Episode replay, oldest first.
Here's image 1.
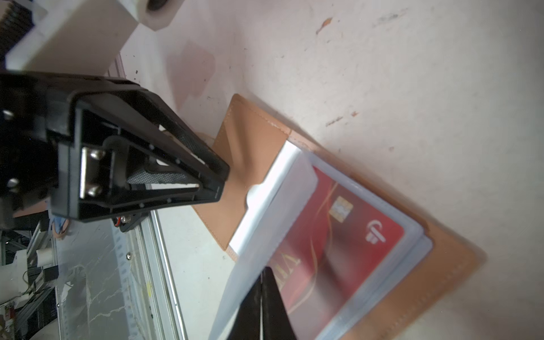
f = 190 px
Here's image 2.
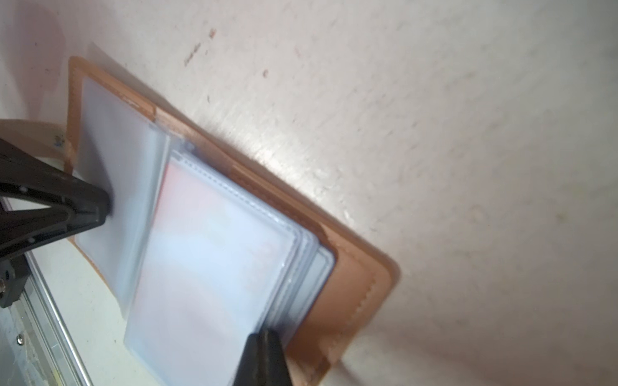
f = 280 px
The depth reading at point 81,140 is twelve centimetres.
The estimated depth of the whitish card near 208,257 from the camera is nine centimetres.
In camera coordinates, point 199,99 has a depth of ten centimetres.
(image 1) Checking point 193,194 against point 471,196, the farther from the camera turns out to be point 193,194.
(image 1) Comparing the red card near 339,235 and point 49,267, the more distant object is point 49,267.
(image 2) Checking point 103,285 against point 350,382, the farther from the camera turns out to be point 103,285.
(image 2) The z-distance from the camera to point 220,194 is nine centimetres.
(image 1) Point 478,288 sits eight centimetres from the camera.
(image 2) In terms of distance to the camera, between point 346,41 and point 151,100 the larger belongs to point 151,100.
